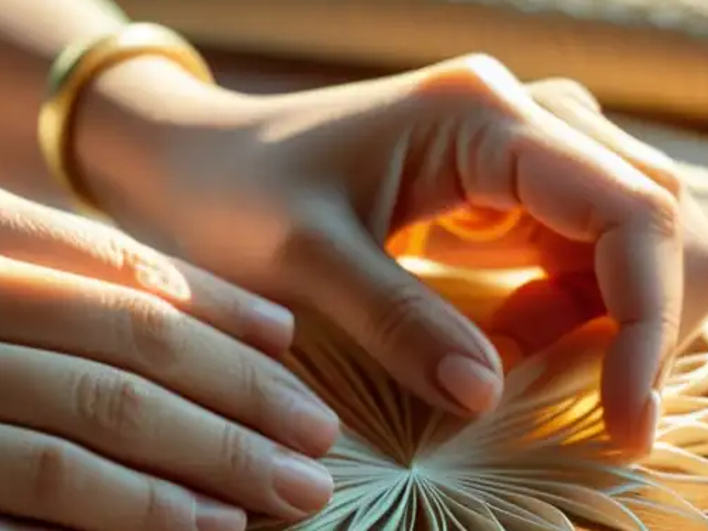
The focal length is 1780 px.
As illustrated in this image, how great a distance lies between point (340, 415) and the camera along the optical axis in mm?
687

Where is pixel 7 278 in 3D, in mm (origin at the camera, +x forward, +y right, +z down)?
(610, -119, 4)

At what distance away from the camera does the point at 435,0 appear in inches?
37.1

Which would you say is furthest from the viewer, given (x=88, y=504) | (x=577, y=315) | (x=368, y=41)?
(x=368, y=41)

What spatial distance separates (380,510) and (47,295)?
14cm

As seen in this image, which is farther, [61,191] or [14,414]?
[61,191]

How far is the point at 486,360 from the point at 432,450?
1.7 inches

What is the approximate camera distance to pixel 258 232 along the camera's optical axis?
72 centimetres

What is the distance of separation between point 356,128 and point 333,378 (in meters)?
0.10

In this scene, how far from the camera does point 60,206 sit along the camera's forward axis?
0.84 meters

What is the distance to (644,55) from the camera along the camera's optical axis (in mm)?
910

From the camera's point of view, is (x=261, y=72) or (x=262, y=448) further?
(x=261, y=72)

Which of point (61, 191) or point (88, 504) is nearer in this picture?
point (88, 504)

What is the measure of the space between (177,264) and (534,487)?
0.15 metres

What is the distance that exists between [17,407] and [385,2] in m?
0.42

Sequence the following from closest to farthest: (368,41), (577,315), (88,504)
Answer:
(88,504) < (577,315) < (368,41)

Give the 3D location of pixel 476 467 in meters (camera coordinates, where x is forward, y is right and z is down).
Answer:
(0.66, 0.05, 0.08)

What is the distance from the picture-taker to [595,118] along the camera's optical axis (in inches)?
29.0

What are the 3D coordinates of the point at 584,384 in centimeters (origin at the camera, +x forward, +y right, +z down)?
(69, 9, 5)

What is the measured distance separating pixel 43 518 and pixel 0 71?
12.1 inches

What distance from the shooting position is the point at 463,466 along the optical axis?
67 centimetres

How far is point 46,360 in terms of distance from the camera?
60cm

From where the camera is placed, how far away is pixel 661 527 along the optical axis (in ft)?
2.06
